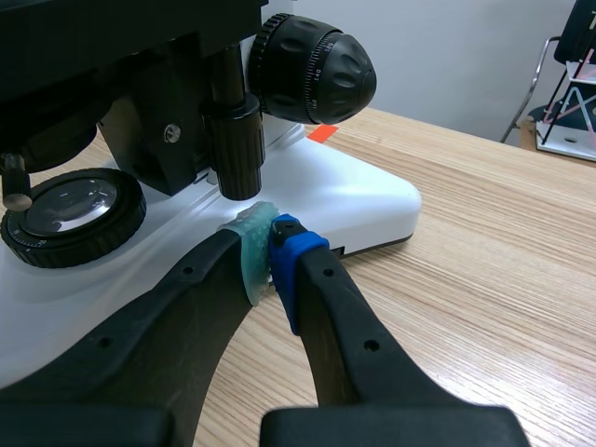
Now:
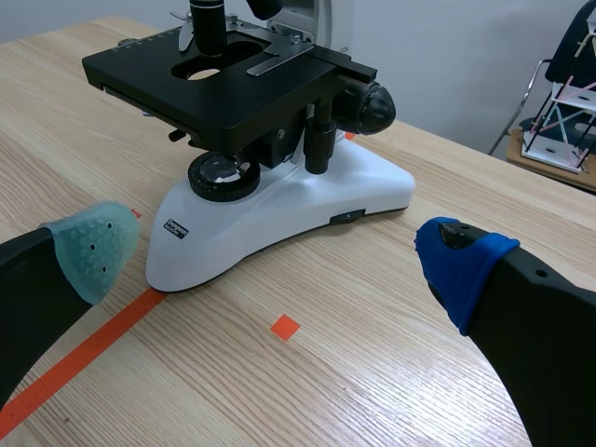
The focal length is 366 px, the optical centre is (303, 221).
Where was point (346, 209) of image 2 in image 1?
hidden
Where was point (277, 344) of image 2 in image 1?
out of view
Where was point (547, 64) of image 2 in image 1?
[555, 43]
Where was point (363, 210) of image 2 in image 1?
[341, 249]
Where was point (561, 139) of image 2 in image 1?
[583, 126]
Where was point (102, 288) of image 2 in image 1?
on the gripper
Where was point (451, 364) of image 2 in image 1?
out of view
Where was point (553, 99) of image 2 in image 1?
[571, 79]
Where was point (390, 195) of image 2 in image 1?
[383, 220]
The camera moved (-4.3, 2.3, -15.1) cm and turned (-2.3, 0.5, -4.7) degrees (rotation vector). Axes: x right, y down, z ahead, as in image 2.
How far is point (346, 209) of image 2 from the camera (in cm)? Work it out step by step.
Same point in image 1: hidden, so can't triangulate
Depth by eye ≈ 39.0 cm
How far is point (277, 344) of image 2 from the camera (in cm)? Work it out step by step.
Same point in image 1: out of view, so can't triangulate
Depth by eye ≈ 31.2 cm
